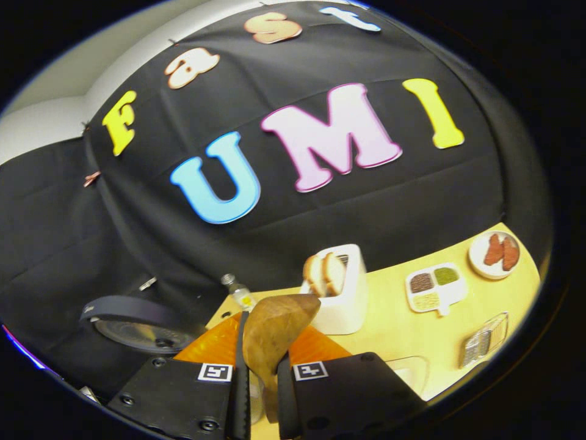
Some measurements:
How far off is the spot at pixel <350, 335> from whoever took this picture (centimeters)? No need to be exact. From the lens, the spot at pixel <350, 335> is about 40 centimeters away.
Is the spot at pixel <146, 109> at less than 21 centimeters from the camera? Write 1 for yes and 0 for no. 0
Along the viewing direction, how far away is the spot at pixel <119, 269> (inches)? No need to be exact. Relative to the camera, the spot at pixel <119, 269> sits at a depth of 27 inches.
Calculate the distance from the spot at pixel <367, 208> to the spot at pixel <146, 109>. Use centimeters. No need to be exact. A straight line from the spot at pixel <367, 208> to the spot at pixel <146, 109> would be 94 centimeters long.
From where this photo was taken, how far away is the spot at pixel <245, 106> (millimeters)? The z-distance from the camera to the spot at pixel <245, 106> is 505 millimeters.
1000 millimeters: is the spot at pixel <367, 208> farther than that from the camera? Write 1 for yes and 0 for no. 0
